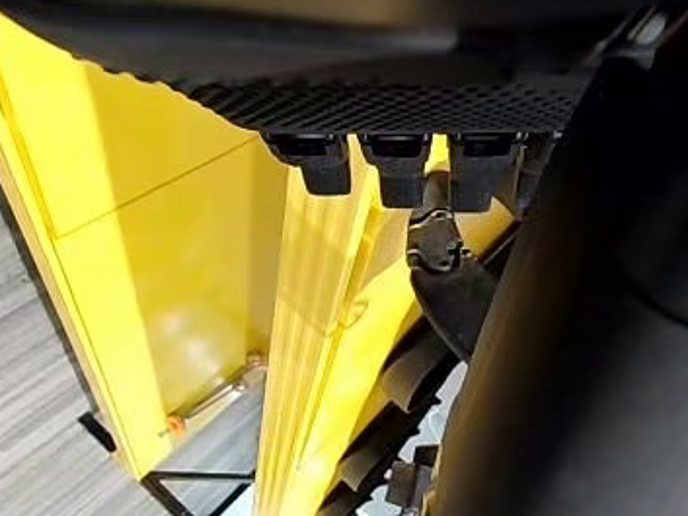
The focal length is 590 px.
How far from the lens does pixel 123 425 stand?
3.869 ft

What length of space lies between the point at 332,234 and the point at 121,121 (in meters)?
0.478

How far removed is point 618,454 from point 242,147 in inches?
34.18

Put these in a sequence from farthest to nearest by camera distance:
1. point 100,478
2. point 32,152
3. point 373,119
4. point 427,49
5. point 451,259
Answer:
point 100,478, point 32,152, point 451,259, point 373,119, point 427,49

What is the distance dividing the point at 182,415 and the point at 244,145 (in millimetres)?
677

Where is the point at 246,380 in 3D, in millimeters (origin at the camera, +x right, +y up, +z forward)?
(-212, -277, 1406)

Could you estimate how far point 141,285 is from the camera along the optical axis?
3.046 feet

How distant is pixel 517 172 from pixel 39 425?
139.9cm

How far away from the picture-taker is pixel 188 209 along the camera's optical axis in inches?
35.04

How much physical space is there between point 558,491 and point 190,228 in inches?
35.45

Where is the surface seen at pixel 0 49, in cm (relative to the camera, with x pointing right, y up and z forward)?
(-28.8, 18.0, 56.2)

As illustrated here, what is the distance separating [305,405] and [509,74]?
450mm

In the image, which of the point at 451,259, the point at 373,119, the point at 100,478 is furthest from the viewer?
the point at 100,478

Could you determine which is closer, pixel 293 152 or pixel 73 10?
pixel 73 10

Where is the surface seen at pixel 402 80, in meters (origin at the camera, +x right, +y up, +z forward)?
(0.007, 0.020, 0.065)

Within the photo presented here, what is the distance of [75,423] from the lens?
4.707 feet

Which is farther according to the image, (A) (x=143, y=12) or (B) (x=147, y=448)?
(B) (x=147, y=448)

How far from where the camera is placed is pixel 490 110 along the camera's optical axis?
0.290ft

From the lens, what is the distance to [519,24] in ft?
0.163

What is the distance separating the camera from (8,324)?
1.092 metres

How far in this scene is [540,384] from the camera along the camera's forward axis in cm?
5.9

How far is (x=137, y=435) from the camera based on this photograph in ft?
4.081

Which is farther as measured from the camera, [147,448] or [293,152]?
[147,448]
